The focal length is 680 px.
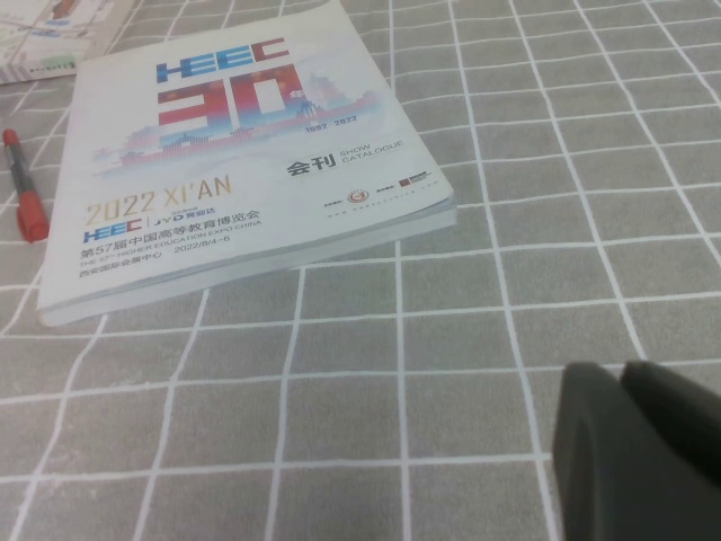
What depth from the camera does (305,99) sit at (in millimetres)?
423

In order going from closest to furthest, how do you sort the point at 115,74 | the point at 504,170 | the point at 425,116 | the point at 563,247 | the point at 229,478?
the point at 229,478 < the point at 563,247 < the point at 504,170 < the point at 425,116 < the point at 115,74

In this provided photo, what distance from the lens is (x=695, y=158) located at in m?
0.342

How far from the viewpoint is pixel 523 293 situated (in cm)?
29.3

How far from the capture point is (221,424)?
269mm

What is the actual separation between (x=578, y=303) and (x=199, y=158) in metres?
0.226

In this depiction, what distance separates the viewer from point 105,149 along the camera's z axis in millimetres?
416

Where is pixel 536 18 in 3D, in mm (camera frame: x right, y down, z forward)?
(130, -182, 480)

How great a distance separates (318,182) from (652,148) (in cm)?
17.4

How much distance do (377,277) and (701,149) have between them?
7.05 inches

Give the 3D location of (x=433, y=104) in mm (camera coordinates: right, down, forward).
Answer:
(50, -108, 421)

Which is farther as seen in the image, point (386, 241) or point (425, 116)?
point (425, 116)

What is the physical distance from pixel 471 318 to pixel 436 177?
91 mm

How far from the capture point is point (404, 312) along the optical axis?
0.974ft

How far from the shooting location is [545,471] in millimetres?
229

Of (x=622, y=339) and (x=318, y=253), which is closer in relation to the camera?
(x=622, y=339)

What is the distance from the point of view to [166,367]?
298 millimetres

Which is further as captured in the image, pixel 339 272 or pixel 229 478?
pixel 339 272

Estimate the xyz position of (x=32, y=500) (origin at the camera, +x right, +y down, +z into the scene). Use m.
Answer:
(-0.120, 0.084, 0.258)

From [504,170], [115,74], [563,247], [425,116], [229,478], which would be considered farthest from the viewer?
[115,74]

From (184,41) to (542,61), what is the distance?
25.9cm

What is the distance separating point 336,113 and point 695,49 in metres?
0.224

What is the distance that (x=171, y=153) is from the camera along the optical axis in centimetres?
40.0
